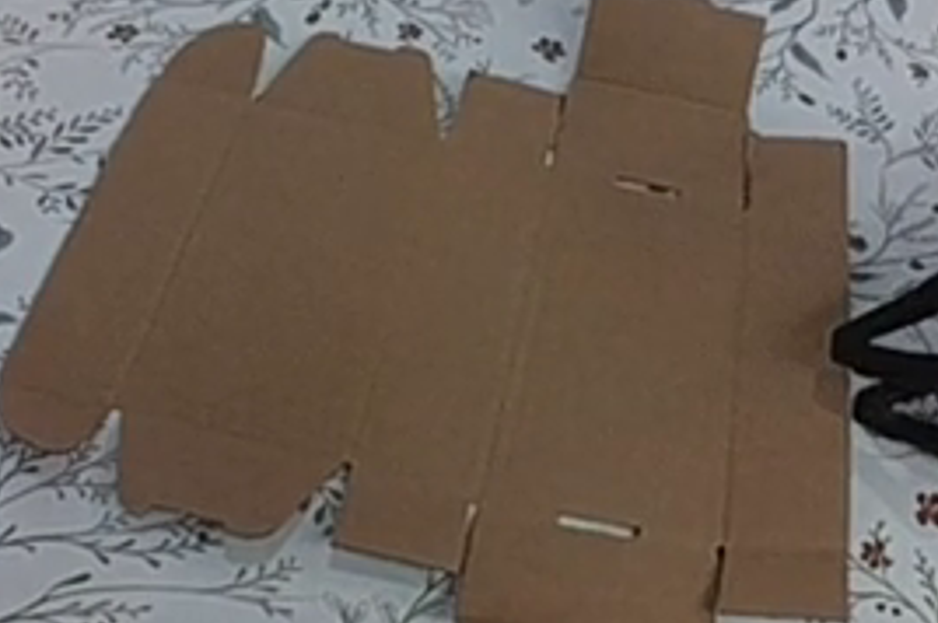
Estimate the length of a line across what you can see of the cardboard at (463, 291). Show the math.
Actual size ≈ 32.1 cm
Endpoints: (77, 217), (826, 362)
Size in the image = √((826 − 77)² + (362 − 217)²) = 763 px
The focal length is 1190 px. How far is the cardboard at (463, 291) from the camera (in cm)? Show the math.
Distance from the camera = focal length × actual size / size in the image = 1190 × 32.1 / 763 = 50.1 cm
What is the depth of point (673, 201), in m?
0.541
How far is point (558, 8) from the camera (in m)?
0.616
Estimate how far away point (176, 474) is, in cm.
40.9
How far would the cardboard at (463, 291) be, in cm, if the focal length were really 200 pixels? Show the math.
Distance from the camera = focal length × actual size / size in the image = 200 × 32.1 / 763 = 8.4 cm
